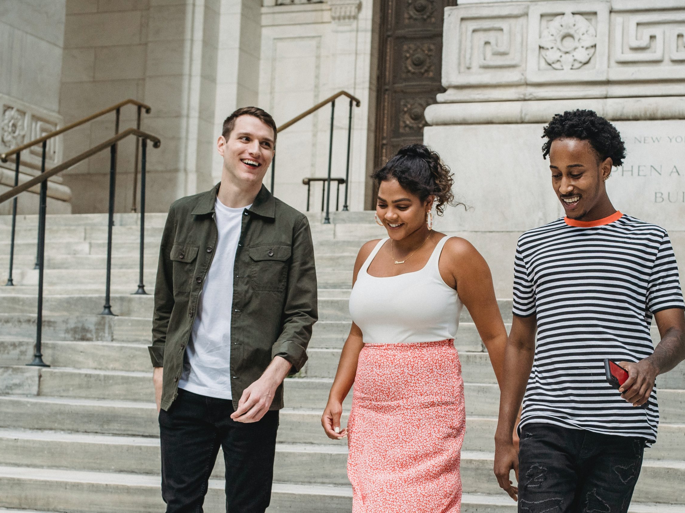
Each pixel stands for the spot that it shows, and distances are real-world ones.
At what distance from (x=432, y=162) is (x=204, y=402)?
1086 millimetres

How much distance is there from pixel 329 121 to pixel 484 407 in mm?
6970

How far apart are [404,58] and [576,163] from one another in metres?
9.21

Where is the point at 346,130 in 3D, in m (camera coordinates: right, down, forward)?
(0.05, -1.56, 11.31)

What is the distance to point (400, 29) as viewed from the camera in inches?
455

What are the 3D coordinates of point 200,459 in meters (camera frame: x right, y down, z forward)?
(-0.47, 0.67, 3.03)

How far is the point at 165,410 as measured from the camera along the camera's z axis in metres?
3.04

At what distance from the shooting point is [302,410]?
5059mm

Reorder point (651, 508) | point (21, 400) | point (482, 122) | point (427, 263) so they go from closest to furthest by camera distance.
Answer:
point (427, 263), point (651, 508), point (21, 400), point (482, 122)

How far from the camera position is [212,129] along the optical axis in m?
11.8

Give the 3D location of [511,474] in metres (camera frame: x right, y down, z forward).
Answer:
(0.85, 1.09, 4.59)

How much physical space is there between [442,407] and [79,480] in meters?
2.48

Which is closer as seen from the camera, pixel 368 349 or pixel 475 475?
pixel 368 349

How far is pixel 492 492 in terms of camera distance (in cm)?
435

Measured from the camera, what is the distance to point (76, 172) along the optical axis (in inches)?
477

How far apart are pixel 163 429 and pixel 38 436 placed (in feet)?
7.37

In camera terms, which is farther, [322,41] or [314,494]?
[322,41]

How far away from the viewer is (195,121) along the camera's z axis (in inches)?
453

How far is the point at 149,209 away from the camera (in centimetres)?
1167

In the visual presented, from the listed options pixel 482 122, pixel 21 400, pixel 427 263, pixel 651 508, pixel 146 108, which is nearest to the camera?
pixel 427 263

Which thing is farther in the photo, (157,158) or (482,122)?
(157,158)

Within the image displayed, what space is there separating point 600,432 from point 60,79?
390 inches

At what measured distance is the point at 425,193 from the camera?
2.92 metres
